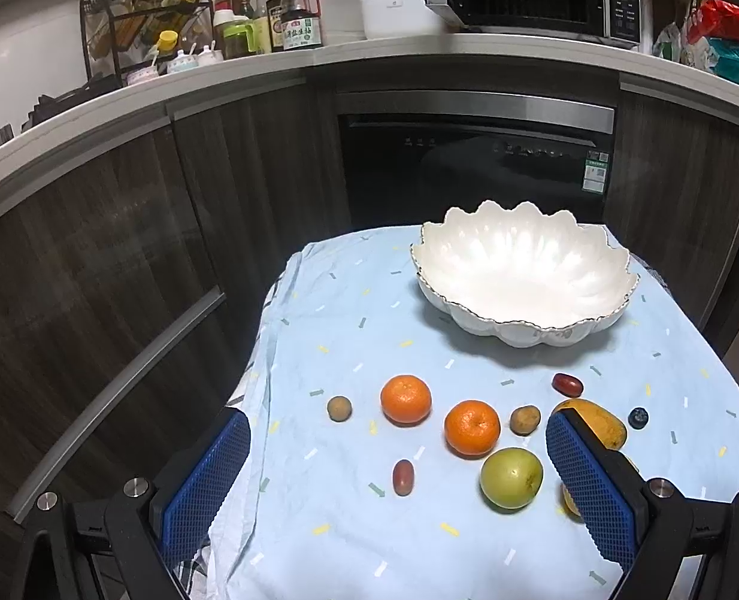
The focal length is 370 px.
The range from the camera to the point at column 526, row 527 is 8.7 in.
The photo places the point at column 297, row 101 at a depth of 27.5 in.
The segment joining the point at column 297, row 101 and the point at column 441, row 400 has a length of 26.4 in.
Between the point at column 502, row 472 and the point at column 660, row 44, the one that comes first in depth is the point at column 502, row 472.
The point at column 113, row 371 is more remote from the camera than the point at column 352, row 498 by 7.9 in.
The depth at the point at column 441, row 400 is 13.3 in.
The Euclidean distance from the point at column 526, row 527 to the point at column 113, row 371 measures 22.7 in.
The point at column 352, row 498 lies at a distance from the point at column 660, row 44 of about 45.0 in.
